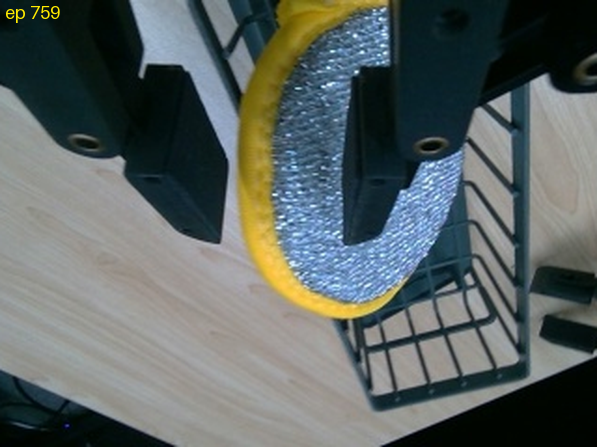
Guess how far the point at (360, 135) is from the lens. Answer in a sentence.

That's 7.5 cm.

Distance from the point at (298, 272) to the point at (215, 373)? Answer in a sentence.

I'd say 29.1 cm.

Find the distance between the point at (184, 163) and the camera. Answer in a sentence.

Its depth is about 8.0 cm.

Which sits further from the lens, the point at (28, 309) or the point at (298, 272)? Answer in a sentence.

It would be the point at (28, 309).

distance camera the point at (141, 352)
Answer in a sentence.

It's about 35.9 cm away.

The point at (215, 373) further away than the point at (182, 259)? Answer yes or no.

Yes

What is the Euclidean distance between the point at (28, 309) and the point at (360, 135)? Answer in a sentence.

They're about 34.5 cm apart.

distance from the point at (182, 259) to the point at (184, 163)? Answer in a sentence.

My estimate is 22.9 cm.

